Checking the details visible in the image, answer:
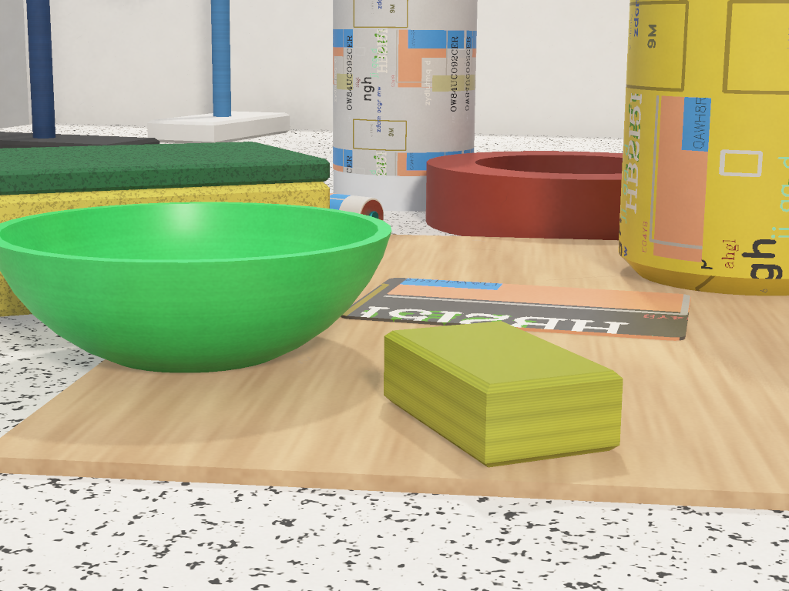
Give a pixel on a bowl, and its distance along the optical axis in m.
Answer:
[193, 294], 0.241 m

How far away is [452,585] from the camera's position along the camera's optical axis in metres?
0.171

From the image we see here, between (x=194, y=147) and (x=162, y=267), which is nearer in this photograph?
(x=162, y=267)

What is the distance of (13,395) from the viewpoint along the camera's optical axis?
0.259m

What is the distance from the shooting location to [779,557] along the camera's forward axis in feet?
0.595

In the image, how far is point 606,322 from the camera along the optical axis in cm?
31.4

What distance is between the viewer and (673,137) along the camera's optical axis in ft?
1.148

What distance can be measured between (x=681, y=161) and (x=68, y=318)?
17.9cm

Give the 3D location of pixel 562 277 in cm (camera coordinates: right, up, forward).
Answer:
(5.0, 0.5, 37.7)

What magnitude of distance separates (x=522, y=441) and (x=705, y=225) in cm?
15.8

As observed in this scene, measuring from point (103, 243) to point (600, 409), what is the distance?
14.5 centimetres

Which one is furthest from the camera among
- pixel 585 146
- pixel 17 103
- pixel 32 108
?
pixel 17 103

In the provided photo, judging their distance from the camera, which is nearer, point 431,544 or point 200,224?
point 431,544

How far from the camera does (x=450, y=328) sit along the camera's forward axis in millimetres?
245

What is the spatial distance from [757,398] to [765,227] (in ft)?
0.338

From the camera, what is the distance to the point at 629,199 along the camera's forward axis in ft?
1.216

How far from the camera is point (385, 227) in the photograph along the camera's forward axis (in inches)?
11.14

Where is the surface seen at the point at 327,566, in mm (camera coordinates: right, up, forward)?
(-9, -38, 177)
